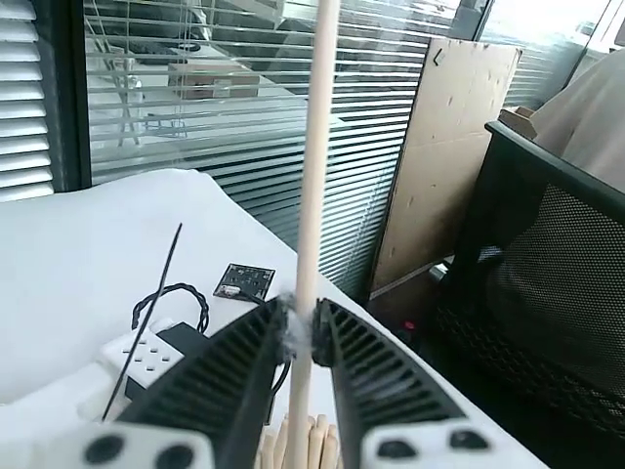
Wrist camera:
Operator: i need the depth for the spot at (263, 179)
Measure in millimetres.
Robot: Around 884 mm.
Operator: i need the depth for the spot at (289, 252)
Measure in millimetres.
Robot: Around 606 mm.
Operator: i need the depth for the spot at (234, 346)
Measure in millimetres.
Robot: Around 110 mm.
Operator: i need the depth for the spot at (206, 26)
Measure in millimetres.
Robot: Around 653 mm.
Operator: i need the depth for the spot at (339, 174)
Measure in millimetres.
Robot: Around 1028 mm.
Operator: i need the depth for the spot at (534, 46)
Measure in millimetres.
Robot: Around 1317 mm.
